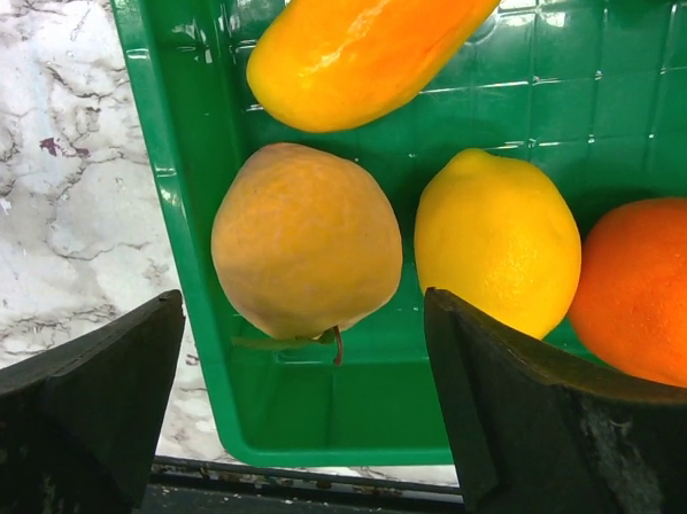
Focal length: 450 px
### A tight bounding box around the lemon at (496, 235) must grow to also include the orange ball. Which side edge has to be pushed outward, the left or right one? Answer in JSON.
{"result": "right"}

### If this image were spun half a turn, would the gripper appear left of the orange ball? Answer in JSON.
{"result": "no"}

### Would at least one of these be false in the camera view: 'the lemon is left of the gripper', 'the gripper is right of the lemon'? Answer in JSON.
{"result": "yes"}

